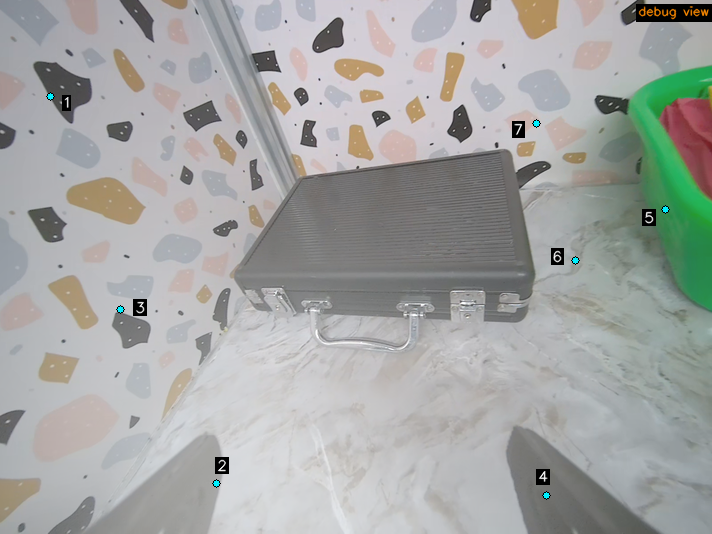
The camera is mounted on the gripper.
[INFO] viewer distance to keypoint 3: 32 centimetres
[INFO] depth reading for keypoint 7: 37 centimetres
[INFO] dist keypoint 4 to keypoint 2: 9 centimetres
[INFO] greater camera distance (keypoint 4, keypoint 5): Keypoint 5
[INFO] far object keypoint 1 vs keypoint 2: Keypoint 1
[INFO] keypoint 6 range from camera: 30 centimetres
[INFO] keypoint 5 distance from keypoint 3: 52 centimetres
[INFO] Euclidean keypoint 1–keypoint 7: 50 centimetres
